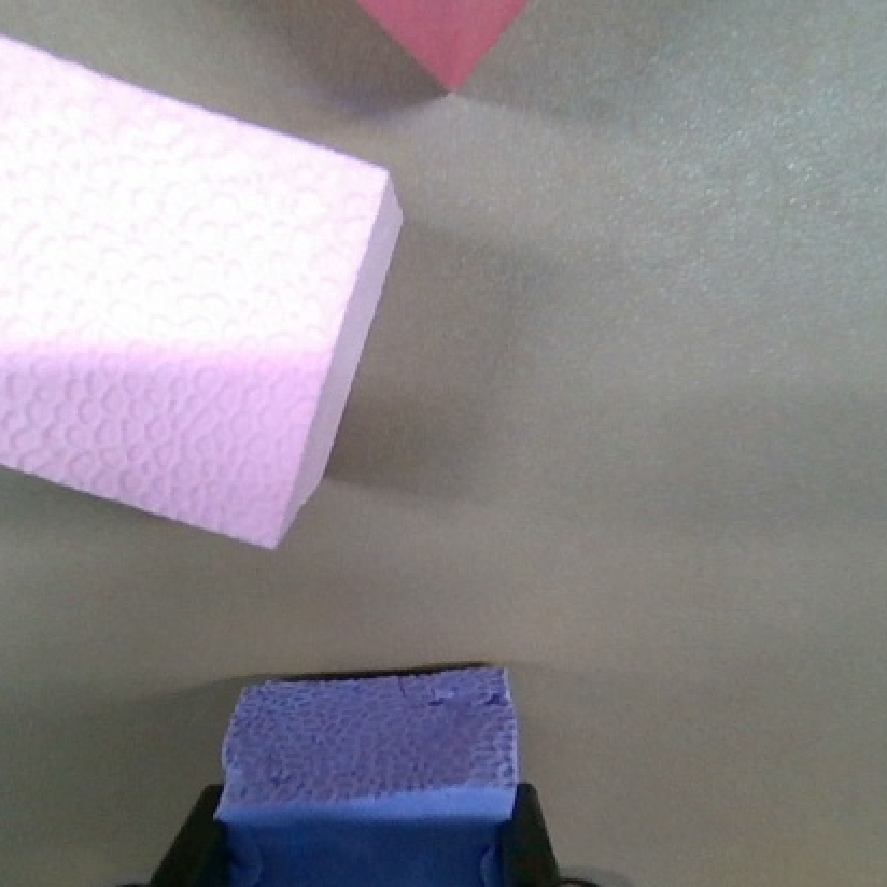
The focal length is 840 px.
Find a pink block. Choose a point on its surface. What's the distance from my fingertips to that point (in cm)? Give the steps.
Where the fingertips would meet: pixel (370, 823), depth ≈ 16.4 cm
Pink block: pixel (158, 270), depth ≈ 11.6 cm
Forward = object depth − fingertip depth = 11.6 − 16.4 = -4.8 cm
Right of the fingertips ≈ -2.7 cm
Down from the fingertips ≈ -9.5 cm
Distance = √(forward² + right² + down²) = √((-4.8)² + (-2.7)² + (-9.5)²) = 11.0 cm
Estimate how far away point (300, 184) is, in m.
0.113
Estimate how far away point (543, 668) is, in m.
0.200
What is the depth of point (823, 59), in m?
0.167
